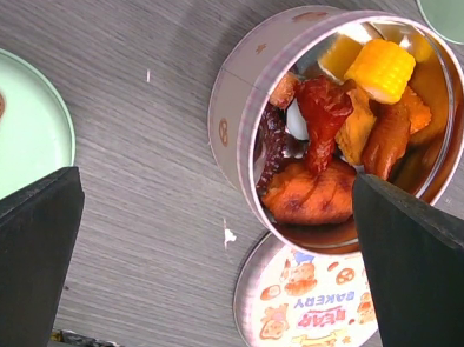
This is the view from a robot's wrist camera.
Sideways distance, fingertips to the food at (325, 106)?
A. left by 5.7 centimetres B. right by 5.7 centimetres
B

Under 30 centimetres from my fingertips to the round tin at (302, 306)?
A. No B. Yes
B

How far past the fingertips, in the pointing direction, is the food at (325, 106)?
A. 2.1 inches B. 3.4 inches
B

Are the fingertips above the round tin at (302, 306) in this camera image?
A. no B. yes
B

